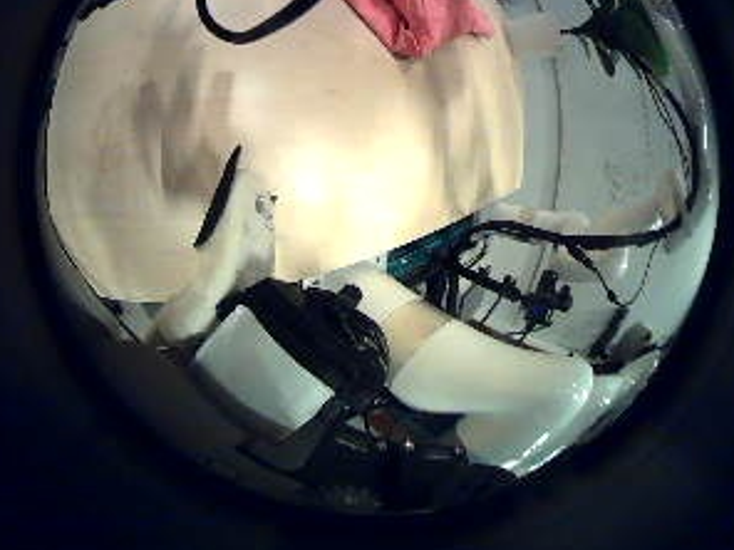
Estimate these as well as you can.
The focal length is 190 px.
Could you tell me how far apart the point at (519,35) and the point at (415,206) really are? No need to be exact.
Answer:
Roughly 30in in a straight line.
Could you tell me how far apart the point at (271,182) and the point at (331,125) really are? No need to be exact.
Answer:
Roughly 3in in a straight line.
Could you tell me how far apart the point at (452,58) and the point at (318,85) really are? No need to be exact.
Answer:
Roughly 10in in a straight line.
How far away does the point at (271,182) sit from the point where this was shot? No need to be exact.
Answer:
5in from the camera.
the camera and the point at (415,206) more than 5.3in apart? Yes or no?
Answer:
yes
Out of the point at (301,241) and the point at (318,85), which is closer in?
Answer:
That would be the point at (318,85).
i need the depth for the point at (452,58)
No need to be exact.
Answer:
Roughly 5in from the viewpoint.
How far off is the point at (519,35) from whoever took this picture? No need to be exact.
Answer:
Depth: 5in.
